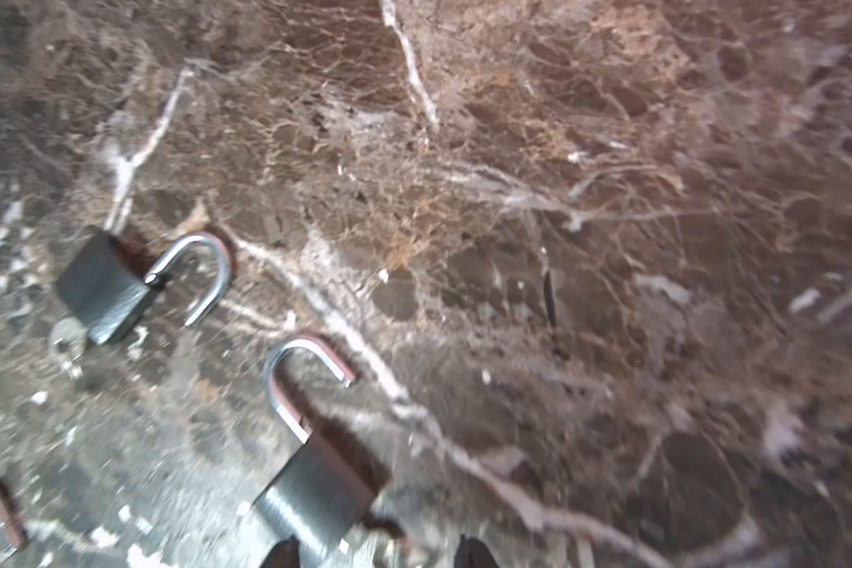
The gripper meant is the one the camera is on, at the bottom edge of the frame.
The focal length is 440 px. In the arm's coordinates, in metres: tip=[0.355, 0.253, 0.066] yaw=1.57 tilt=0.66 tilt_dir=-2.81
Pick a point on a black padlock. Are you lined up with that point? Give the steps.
Black padlock: at (316, 499)
Going straight down, the gripper lands at: (406, 505)
Gap right in the picture ≈ -0.026 m
Gap up in the picture ≈ 0.004 m
Picture right, in the arm's axes = (cos(yaw), sin(yaw)) = (cos(1.57), sin(1.57)) = (0.001, 1.000)
Picture up, in the arm's axes = (-sin(yaw), cos(yaw)) = (-1.000, 0.001)
Move = gap right × picture right + gap up × picture up = -0.026 × (0.001, 1.000) + 0.004 × (-1.000, 0.001) = (-0.004, -0.026) m
Target = tip + move = (0.355, 0.253) + (-0.004, -0.026) = (0.351, 0.227) m
Length of the move = √((-0.004)² + (-0.026)²) = 0.026 m
Lined up (within 0.02 m)? 0.026 ≥ 0.02, so no
